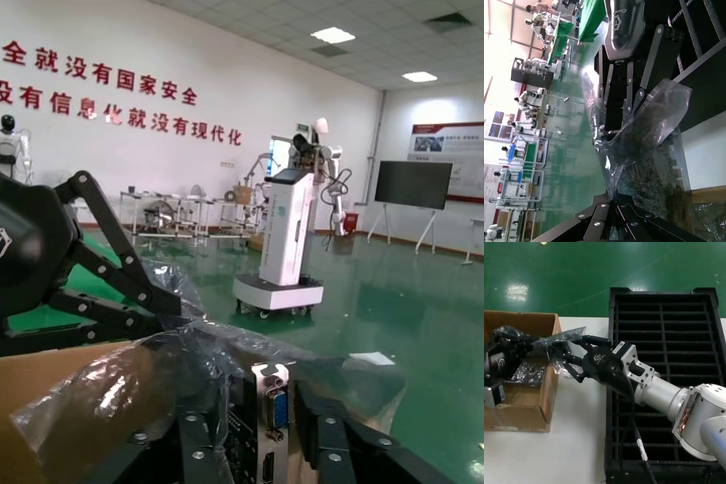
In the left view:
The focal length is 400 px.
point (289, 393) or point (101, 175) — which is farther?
point (101, 175)

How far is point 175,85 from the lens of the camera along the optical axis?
18.907 ft

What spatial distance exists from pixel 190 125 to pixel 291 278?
3662 mm

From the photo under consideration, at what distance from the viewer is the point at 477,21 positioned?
4.808m

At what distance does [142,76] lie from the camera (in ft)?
18.117

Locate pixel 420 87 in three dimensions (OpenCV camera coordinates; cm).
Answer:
(324.7, -282.7, 721.7)

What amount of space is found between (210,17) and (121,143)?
2.231m

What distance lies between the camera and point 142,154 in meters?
5.723

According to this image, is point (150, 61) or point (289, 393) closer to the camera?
point (289, 393)

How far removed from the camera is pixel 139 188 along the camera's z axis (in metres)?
5.770

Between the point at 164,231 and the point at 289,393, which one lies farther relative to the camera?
the point at 164,231

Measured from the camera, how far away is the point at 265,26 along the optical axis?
5.732 meters

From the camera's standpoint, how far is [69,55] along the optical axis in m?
5.022

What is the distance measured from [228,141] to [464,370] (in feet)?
15.773

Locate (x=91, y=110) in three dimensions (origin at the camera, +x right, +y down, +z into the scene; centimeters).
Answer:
(-203.1, -177.3, 528.2)

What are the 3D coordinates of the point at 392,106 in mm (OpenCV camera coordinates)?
(2915, -2625, 7661)

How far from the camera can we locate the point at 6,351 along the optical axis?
0.196m

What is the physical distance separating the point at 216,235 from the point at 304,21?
10.731 ft

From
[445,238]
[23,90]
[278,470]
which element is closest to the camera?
[278,470]

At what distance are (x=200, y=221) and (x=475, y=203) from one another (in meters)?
4.613

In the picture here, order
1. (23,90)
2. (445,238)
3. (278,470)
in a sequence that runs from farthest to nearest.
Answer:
(445,238) → (23,90) → (278,470)

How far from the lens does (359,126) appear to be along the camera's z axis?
25.145 ft

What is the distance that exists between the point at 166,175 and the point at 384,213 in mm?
4208
